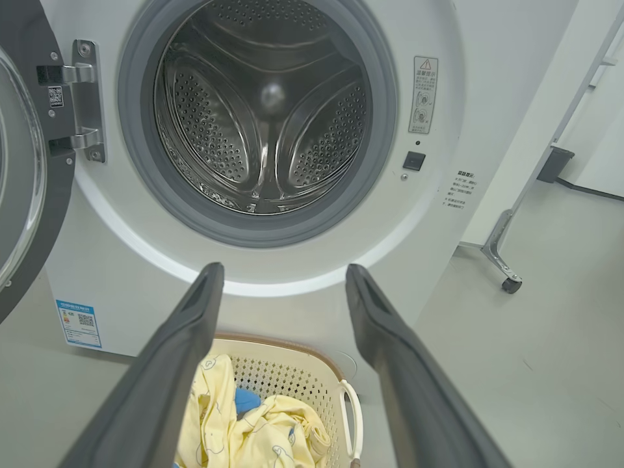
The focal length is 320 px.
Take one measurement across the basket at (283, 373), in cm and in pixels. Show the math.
Actual span ≈ 23.0 cm
Edge pixels: (241, 335), (362, 443)
Apparent span = √((362 − 241)² + (443 − 335)²) = 162 px
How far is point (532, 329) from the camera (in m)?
0.91
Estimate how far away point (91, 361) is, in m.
0.58
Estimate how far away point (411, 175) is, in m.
0.40
